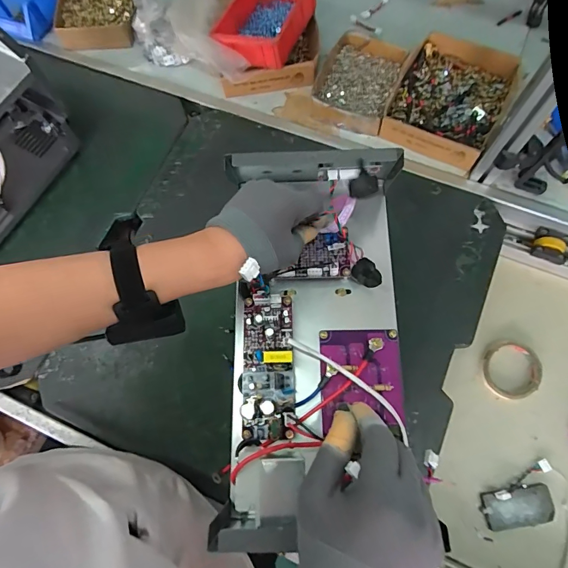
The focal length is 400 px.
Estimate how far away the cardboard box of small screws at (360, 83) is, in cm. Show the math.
Edge pixels: (373, 38), (338, 127)
Actual size: about 18.1 cm
Size in pixels = sqrt((373 - 338)^2 + (127 - 38)^2) = 96 px
Depth = focal length * actual size / size in pixels = 400 * 18.1 / 96 = 75.4 cm
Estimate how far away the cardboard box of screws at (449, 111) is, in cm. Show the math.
Edge pixels: (473, 43), (427, 157)
Actual size: about 22.7 cm
Size in pixels = sqrt((473 - 427)^2 + (157 - 43)^2) = 123 px
Depth = focal length * actual size / size in pixels = 400 * 22.7 / 123 = 73.8 cm
